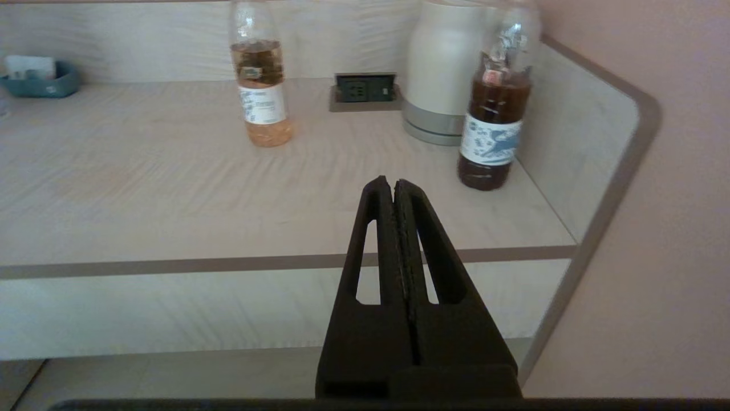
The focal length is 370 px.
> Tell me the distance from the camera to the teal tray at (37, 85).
682 mm
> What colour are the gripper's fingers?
The gripper's fingers are black.
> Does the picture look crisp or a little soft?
A little soft
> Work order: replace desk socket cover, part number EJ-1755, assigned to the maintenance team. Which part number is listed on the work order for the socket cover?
EJ-1755
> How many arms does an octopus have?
Eight
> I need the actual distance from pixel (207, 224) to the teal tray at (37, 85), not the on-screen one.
569 mm
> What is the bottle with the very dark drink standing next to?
It is standing next to a pale kettle-like container with a grey base.
